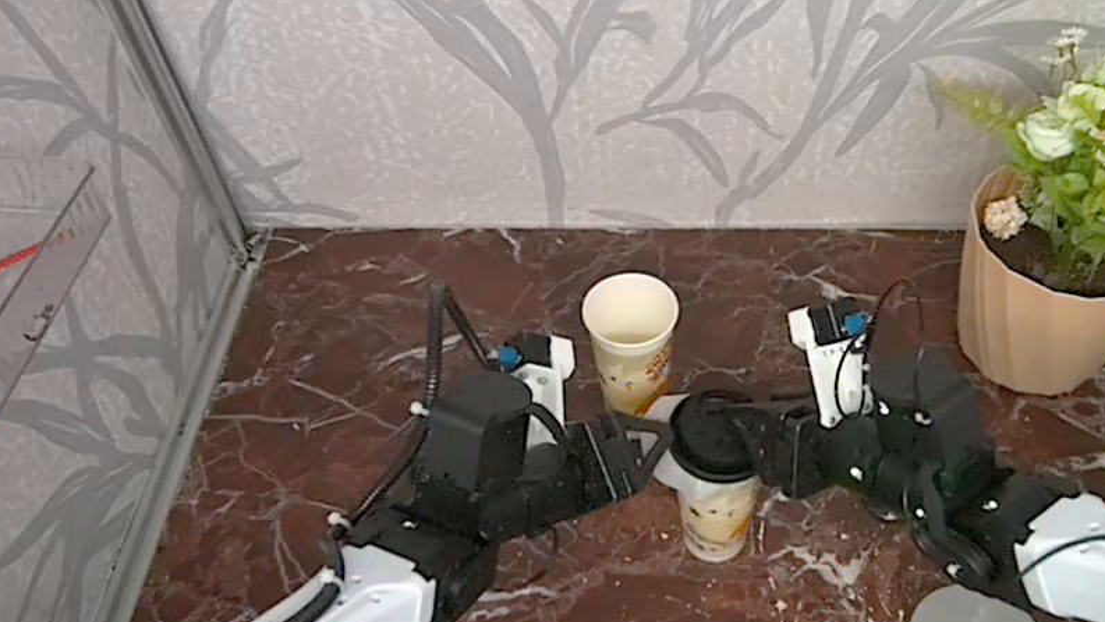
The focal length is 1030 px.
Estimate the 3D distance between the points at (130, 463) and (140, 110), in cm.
36.6
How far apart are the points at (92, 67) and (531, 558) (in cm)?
63.4
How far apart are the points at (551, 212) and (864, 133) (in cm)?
38.7
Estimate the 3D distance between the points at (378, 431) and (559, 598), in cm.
27.0
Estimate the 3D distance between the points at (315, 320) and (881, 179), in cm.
67.4
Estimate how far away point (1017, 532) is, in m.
0.626
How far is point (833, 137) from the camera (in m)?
1.180
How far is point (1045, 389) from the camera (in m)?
1.076
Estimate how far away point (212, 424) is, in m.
1.063
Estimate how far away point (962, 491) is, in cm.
67.2
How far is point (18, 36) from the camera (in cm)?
87.9
